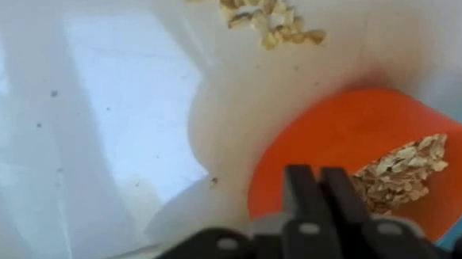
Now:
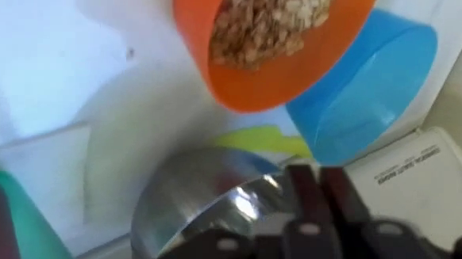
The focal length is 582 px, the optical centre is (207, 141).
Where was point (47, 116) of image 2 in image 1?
[115, 242]
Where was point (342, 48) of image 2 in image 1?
[461, 192]
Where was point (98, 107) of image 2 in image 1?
[173, 232]
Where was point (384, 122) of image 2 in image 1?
out of view
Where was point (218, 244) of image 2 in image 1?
on the gripper
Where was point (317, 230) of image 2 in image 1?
on the gripper
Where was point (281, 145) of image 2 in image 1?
out of view
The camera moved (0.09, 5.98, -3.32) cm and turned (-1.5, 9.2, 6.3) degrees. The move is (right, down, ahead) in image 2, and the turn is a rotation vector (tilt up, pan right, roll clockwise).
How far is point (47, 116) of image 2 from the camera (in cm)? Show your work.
Match in image 1: (115, 242)
Lens distortion: small
With the camera's turn undone = (115, 242) rotated by (1.5, -9.2, -6.3) degrees = (28, 245)
Parallax in y = 245 − 116 = 129 px
Pixels from centre = 245 − 141 = 104 px
Depth = (focal length × move down − pixels from centre × move ahead) / parallax = (582 × 5.98 − 104 × (-3.32)) / 129 = (3480.36 − (-345.28)) / 129 = 3825.64 / 129 = 29.7 cm
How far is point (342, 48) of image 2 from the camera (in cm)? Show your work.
Match in image 1: (461, 192)
Lens distortion: small
With the camera's turn undone = (461, 192) rotated by (1.5, -9.2, -6.3) degrees = (359, 153)
Parallax in y = 153 − 48 = 105 px
Pixels from centre = 153 − 141 = 12 px
Depth = (focal length × move down − pixels from centre × move ahead) / parallax = (582 × 5.98 − 12 × (-3.32)) / 105 = (3480.36 − (-39.84)) / 105 = 3520.2 / 105 = 33.5 cm
